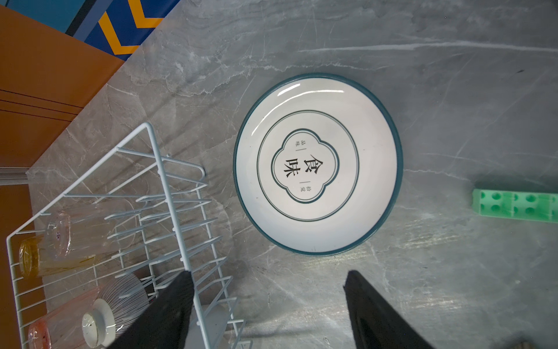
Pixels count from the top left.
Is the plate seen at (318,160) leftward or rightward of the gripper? right
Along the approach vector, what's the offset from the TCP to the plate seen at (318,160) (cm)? 13.3
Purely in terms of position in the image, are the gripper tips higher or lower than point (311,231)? lower
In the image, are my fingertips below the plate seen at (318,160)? yes
